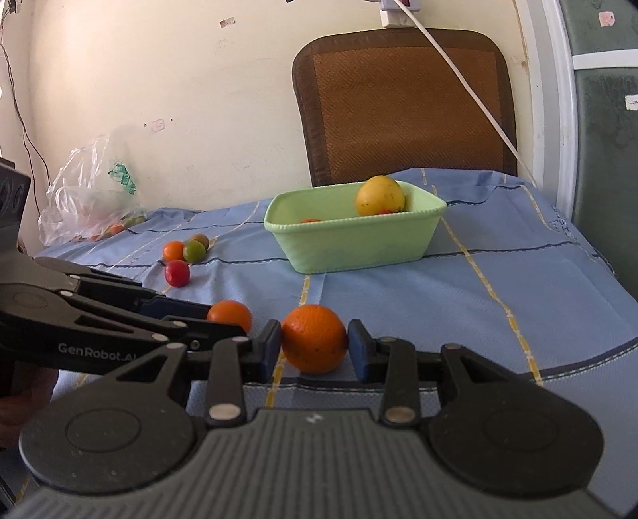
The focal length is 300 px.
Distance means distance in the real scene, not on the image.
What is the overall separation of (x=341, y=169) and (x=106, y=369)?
0.471 metres

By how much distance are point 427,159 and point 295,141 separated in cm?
23.4

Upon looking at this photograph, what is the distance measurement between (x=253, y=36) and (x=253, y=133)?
19.1 cm

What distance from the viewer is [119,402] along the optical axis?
0.167 ft

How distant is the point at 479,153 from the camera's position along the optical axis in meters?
0.436

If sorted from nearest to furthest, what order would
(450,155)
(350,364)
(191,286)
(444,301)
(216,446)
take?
(216,446)
(350,364)
(444,301)
(191,286)
(450,155)

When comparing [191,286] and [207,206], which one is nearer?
[191,286]

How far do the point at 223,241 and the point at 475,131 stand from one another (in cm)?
44.6

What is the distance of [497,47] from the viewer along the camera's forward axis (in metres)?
0.342

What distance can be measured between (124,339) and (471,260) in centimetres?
27.3

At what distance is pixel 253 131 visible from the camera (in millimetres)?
509

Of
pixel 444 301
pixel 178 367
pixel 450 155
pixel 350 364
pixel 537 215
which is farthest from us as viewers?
pixel 450 155

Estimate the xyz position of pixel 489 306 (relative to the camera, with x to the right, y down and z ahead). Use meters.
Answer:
(0.129, 0.035, 0.187)

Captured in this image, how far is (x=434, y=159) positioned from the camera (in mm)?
458

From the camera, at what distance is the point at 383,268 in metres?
0.264

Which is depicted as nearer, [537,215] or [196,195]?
[537,215]

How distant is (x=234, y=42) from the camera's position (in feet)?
1.418

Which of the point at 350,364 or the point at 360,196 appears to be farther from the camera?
the point at 360,196

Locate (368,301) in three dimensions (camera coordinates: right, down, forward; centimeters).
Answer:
(4.2, 3.3, 22.2)

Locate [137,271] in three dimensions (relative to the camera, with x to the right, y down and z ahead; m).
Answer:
(-0.229, 0.017, 0.340)

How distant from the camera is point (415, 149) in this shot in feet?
1.499

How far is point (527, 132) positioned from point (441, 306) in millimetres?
451

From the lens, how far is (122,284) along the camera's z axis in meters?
0.163
